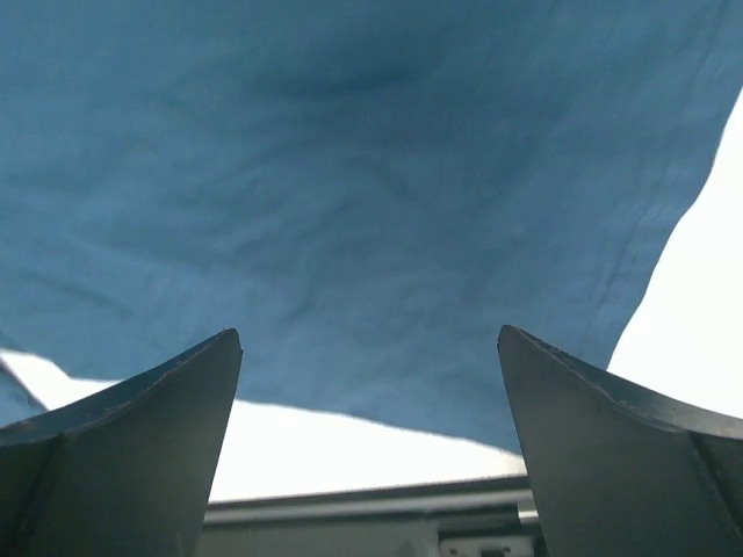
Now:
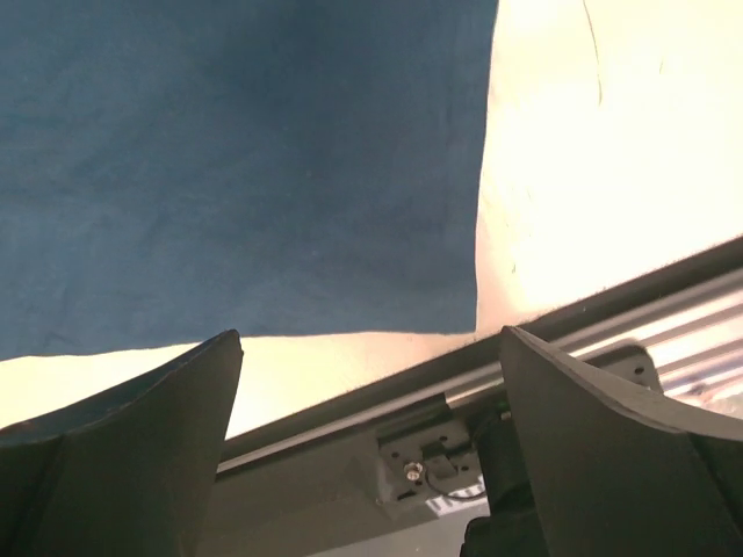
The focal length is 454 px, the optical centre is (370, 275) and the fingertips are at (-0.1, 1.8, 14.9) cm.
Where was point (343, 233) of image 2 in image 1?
[472, 355]
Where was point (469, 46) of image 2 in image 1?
[655, 223]
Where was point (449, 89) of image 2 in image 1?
[621, 256]
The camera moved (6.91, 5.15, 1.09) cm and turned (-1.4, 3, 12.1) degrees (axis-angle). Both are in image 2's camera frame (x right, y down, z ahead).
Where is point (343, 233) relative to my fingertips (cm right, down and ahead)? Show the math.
In image 1: (472, 355)
Lens distortion: small
Corrected for the turn = (472, 355) rotated by (1.4, -3, -12.1) degrees = (460, 323)
Shift in x = 460 − 343 = 117 px
Pixels from centre = 460 − 370 = 90 px
Depth = (focal length × move right − pixels from centre × move ahead) / shift = (454 × 6.91 − 90 × 1.09) / 117 = (3137.14 − 98.1) / 117 = 3039.04 / 117 = 26.0 cm
Right of the camera = (x − centre x) × depth / focal length = (343 − 370) × 26.0 / 454 = -1.5 cm
Down from the camera = (y − centre y) × depth / focal length = (233 − 275) × 26.0 / 454 = -2.4 cm
From the fingertips = (right, down, depth) − fingertips = (-1.5, -2.4, 26.0) − (-0.1, 1.8, 14.9) = (-1.4, -4.2, 11.1) cm
If I closed now, would that point be between the fingertips? no
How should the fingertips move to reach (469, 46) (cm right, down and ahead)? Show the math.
In image 1: (655, 223)
Lens distortion: small
Corrected for the turn = (655, 223) rotated by (1.4, -3, -12.1) degrees = (607, 159)
Shift in x = 607 − 469 = 138 px
Pixels from centre = 607 − 370 = 237 px
Depth = (focal length × move right − pixels from centre × move ahead) / shift = (454 × 6.91 − 237 × 1.09) / 138 = (3137.14 − 258.33) / 138 = 2878.81 / 138 = 20.9 cm
Right of the camera = (x − centre x) × depth / focal length = (469 − 370) × 20.9 / 454 = 4.6 cm
Down from the camera = (y − centre y) × depth / focal length = (46 − 275) × 20.9 / 454 = -10.5 cm
From the fingertips = (right, down, depth) − fingertips = (4.6, -10.5, 20.9) − (-0.1, 1.8, 14.9) = (4.7, -12.3, 6.0) cm
If I closed now, would that point be between the fingertips? no
